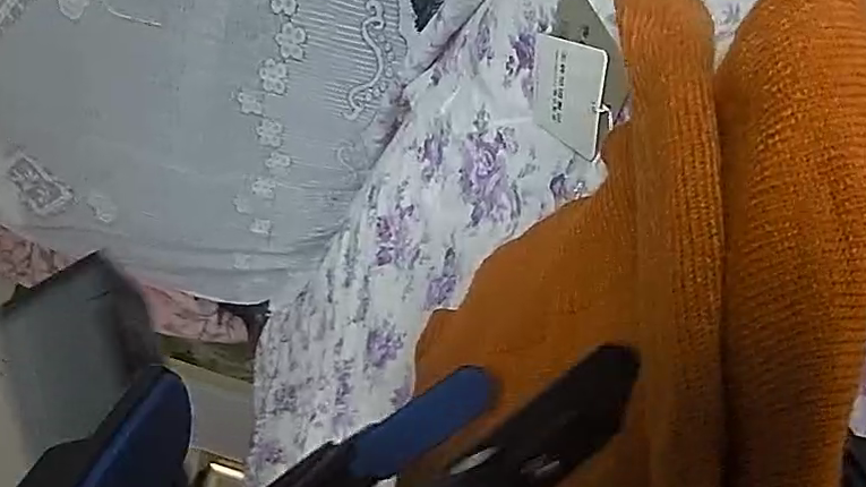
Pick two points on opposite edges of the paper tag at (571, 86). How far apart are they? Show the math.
Physical size ≈ 4.8 cm
Opposite edges: (568, 145), (574, 42)
Apparent size = √((574 − 568)² + (145 − 42)²) = 103 px
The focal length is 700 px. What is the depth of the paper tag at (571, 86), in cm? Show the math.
Depth = focal length × physical size / apparent size = 700 × 4.8 / 103 = 32.6 cm
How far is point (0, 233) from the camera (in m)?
1.543
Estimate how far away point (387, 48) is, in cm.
73.8
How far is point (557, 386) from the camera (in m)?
0.144
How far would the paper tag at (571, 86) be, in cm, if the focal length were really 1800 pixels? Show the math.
Depth = focal length × physical size / apparent size = 1800 × 4.8 / 103 = 83.9 cm
